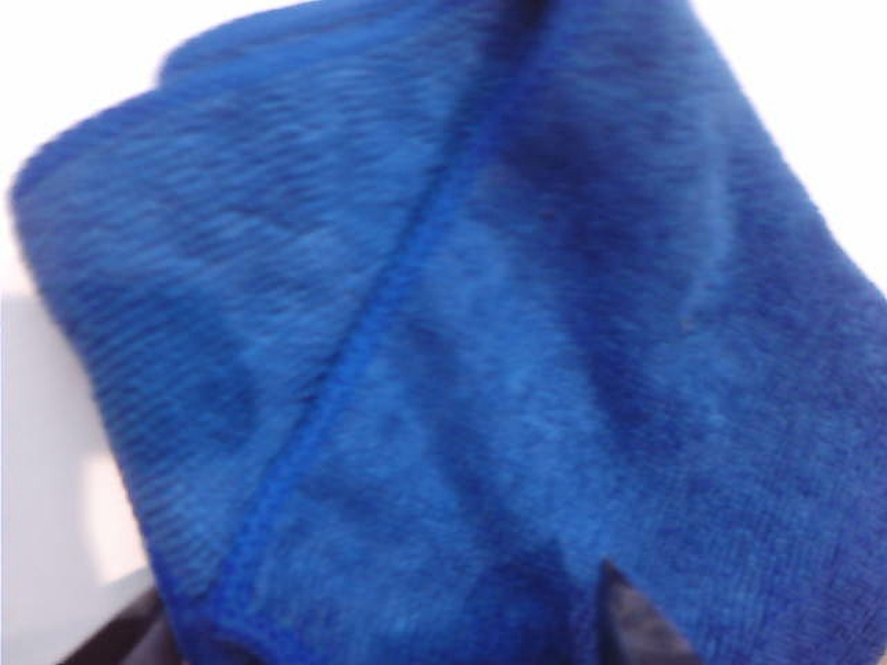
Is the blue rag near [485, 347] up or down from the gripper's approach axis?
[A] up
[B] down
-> A
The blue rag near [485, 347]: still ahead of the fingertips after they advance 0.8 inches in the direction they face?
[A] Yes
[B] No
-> A
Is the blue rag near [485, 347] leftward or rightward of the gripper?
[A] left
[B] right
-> B
